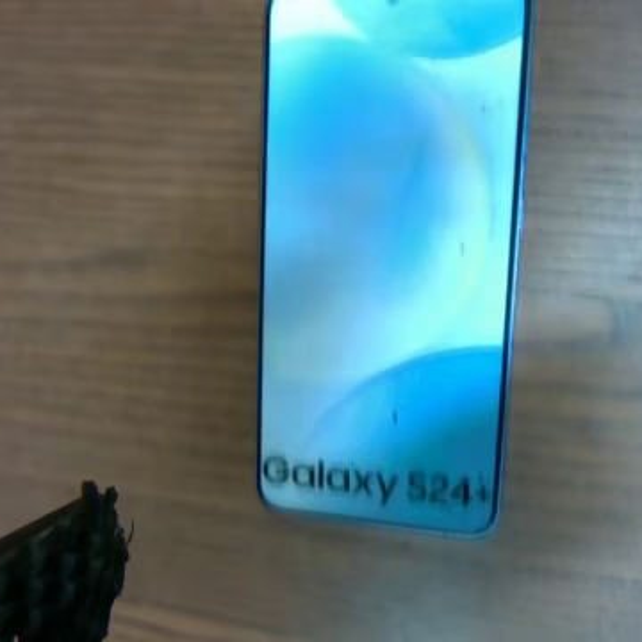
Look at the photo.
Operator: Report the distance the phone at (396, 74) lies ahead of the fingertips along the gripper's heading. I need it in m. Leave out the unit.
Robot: 0.105
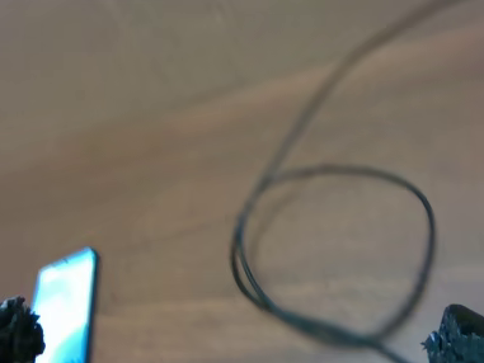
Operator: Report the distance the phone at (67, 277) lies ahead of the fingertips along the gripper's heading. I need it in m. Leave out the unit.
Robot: 0.303
